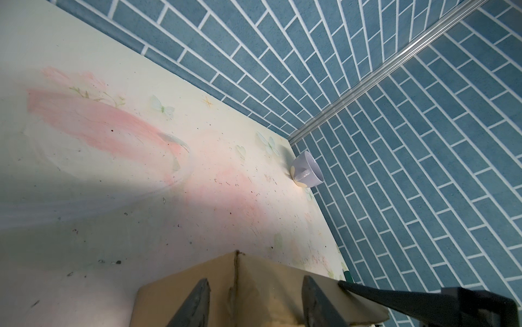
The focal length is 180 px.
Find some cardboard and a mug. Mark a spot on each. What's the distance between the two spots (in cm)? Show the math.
Cardboard: at (254, 285), depth ≈ 9.2 cm
Mug: at (305, 170), depth ≈ 56.6 cm
Difference in the image plane ≈ 17.4 cm
Depth difference = 56.6 − 9.2 = 47.4 cm
Total distance = √(difference in the image plane² + depth difference²) = √(17.4² + 47.4²) = 50.5 cm
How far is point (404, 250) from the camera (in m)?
0.605
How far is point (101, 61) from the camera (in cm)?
27.6
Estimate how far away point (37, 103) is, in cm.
19.3
